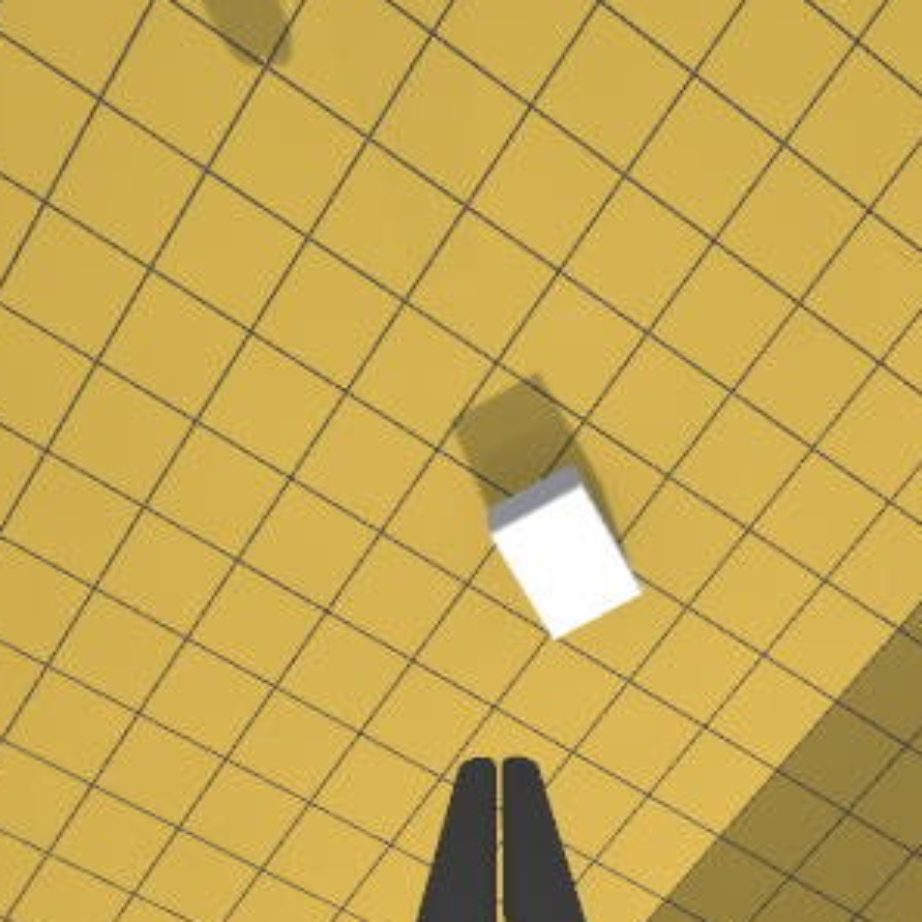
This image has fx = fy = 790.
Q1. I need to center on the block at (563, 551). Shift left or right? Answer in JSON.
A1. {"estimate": "right"}

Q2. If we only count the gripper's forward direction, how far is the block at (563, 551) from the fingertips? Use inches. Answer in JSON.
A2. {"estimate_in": 2.8}

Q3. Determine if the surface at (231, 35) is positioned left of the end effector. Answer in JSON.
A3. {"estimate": true}

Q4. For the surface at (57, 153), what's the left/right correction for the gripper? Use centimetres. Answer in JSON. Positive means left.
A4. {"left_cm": 10.7}

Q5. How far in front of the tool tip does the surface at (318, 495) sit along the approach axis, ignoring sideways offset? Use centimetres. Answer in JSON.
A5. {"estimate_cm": 8.7}

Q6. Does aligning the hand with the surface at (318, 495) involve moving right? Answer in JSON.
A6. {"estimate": false}

